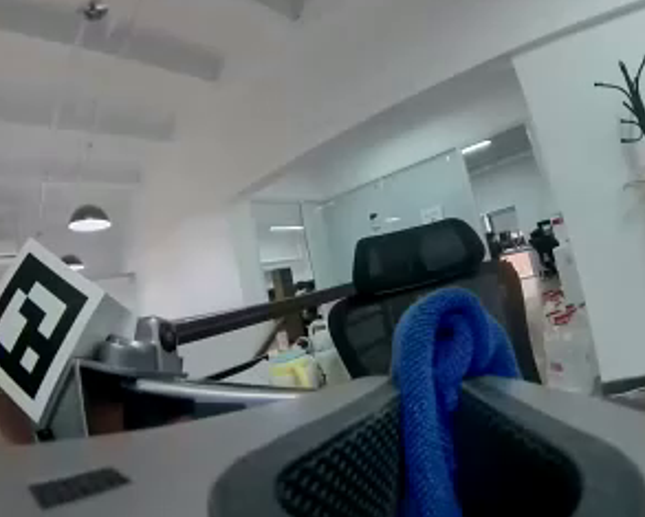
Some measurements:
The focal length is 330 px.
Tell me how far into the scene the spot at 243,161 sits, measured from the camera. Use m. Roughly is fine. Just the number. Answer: 3.52
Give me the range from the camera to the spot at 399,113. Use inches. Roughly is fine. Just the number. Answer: 91
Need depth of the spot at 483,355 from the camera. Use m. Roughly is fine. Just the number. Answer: 0.10
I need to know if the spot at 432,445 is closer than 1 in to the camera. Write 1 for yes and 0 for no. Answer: 0
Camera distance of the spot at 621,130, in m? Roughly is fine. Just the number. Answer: 1.18
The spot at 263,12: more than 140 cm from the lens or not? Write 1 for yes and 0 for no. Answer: 1
